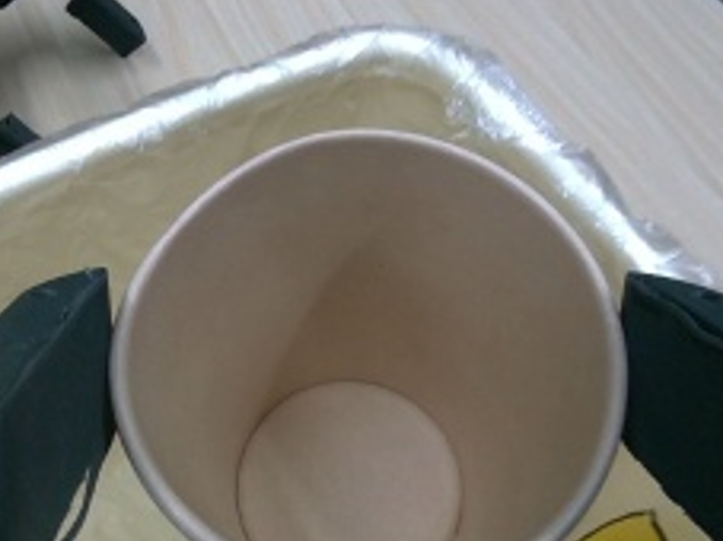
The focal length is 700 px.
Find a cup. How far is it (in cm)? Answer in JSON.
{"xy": [371, 354], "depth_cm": 17.0}
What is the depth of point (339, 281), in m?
0.149
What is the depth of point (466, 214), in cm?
11.4
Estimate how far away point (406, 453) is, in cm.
16.9
